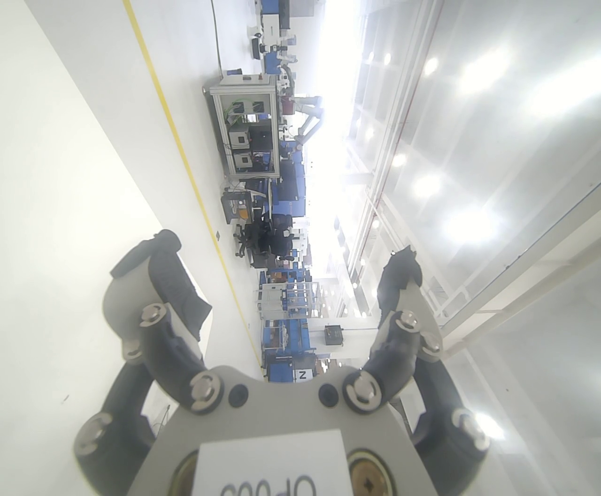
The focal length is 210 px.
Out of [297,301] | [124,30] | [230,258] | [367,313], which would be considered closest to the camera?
[124,30]

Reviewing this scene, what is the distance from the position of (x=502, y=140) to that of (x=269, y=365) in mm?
6969

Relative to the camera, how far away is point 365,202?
6.55 meters

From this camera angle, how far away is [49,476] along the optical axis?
0.29 metres

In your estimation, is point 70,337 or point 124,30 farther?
point 124,30

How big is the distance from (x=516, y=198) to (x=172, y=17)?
15.634 ft

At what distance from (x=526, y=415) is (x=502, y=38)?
570.0 centimetres

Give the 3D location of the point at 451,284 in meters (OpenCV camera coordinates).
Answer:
(3.451, 0.822, 4.451)

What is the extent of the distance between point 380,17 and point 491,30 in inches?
105.36

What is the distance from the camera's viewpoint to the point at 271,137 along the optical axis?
2859mm

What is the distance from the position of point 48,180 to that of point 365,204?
6.92 meters

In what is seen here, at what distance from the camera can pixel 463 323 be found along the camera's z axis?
14.088 feet

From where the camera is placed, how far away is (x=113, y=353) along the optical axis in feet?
1.32

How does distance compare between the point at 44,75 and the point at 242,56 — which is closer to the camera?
the point at 44,75

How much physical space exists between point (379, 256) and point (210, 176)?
5625 millimetres

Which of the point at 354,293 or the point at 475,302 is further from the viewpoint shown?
the point at 354,293

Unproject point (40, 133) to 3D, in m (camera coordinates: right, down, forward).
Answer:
(-0.347, -0.158, 0.292)

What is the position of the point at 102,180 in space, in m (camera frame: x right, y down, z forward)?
(-0.349, -0.122, 0.391)

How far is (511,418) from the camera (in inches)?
141.18

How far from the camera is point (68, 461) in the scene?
314mm

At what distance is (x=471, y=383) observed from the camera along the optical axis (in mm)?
4333

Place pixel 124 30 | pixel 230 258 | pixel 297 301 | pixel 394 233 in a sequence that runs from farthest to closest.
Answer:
pixel 297 301
pixel 394 233
pixel 230 258
pixel 124 30

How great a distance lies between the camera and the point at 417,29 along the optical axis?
3919 mm
